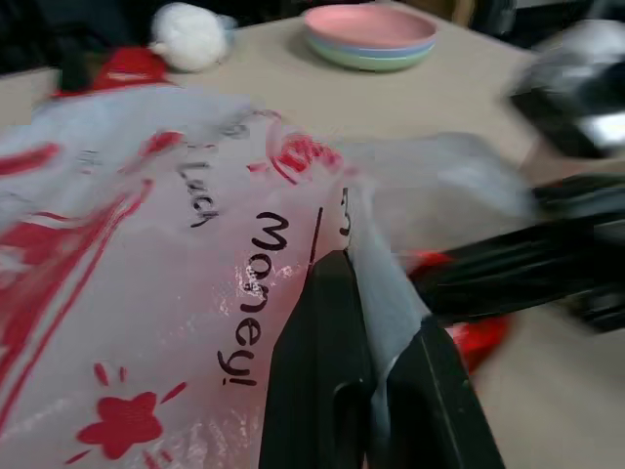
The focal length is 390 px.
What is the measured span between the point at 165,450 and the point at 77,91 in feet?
1.42

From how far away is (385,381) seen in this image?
0.06 m

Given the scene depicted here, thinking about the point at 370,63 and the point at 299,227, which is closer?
the point at 299,227

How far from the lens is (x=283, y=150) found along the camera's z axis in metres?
0.15

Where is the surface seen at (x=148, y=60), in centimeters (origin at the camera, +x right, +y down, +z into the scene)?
(-20.2, -21.5, 47.4)

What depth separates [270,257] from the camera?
10.7 cm

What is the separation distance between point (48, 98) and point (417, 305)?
50.8cm

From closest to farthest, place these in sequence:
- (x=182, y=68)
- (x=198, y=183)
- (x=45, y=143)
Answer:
(x=198, y=183) → (x=45, y=143) → (x=182, y=68)

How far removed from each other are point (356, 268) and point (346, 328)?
0.64 inches

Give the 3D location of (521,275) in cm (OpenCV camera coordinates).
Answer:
(6.2, 1.2, 11.4)

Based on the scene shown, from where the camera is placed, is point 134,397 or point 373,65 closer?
point 134,397

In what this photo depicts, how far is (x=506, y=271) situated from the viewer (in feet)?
0.37

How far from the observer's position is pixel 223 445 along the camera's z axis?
97mm

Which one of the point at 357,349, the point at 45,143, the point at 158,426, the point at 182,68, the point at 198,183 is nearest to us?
the point at 357,349

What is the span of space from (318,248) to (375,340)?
0.144 feet

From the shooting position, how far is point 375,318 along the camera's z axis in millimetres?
67

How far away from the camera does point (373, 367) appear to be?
0.199 ft

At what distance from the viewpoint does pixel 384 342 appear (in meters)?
0.06

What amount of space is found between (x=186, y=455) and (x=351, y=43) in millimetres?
500

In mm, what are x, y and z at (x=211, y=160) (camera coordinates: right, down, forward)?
(-37, -27, 141)

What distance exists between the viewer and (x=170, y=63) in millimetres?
491

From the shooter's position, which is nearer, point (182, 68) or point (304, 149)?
point (304, 149)
